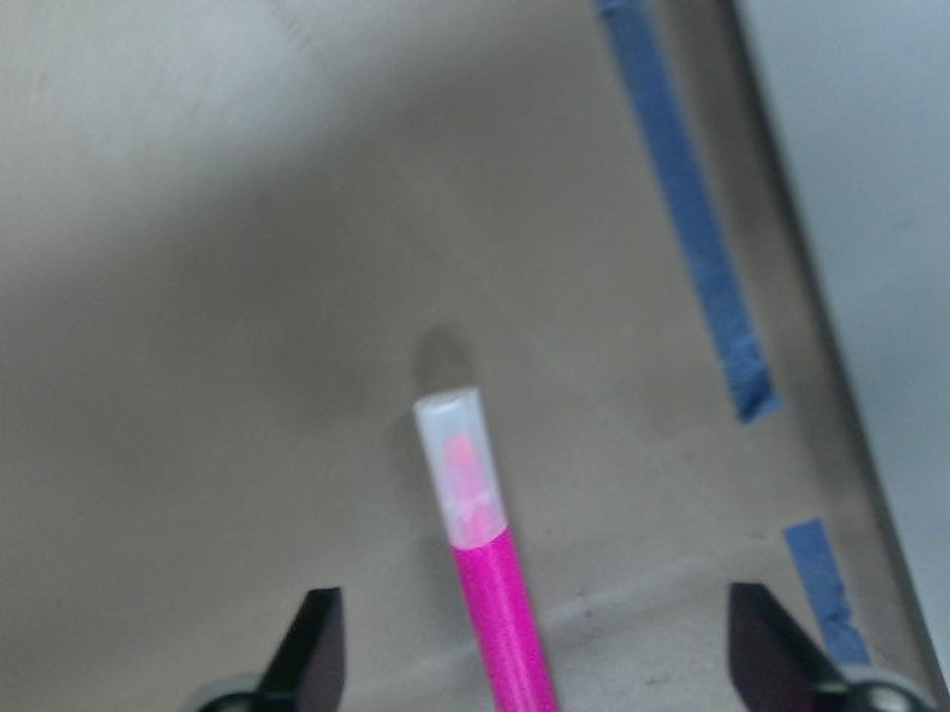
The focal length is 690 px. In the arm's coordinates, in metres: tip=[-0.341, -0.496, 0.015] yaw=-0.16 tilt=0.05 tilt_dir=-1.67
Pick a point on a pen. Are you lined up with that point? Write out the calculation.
Pen: pixel (483, 564)
Where the gripper would land: (526, 564)
Error right in the picture ~ -0.011 m
Error up in the picture ~ 0.004 m
Picture right, in the arm's axes = (cos(yaw), sin(yaw)) = (cos(-0.16), sin(-0.16)) = (0.987, -0.159)
Picture up, in the arm's axes = (-sin(yaw), cos(yaw)) = (0.159, 0.987)
Move = error right * picture right + error up * picture up = -0.011 * (0.987, -0.159) + 0.004 * (0.159, 0.987) = (-0.010, 0.006) m
New position = tip + move = (-0.341, -0.496) + (-0.010, 0.006) = (-0.351, -0.490) m
Length of the move = sqrt((-0.010)**2 + 0.006**2) = 0.012 m
Lined up (within 0.02 m)? 0.012 < 0.02, so yes
